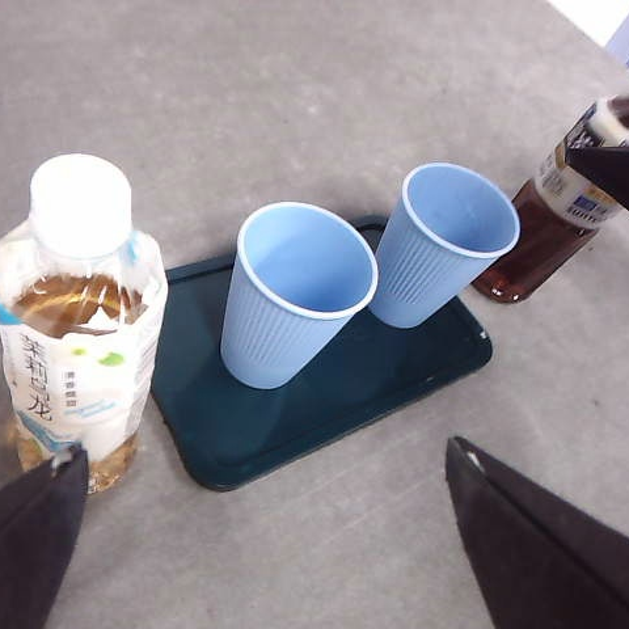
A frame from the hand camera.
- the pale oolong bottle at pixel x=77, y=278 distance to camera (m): 0.204
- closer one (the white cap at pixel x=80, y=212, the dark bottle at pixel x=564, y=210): white cap
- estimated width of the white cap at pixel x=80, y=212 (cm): 3.0
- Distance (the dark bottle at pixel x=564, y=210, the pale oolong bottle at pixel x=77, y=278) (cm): 37.2
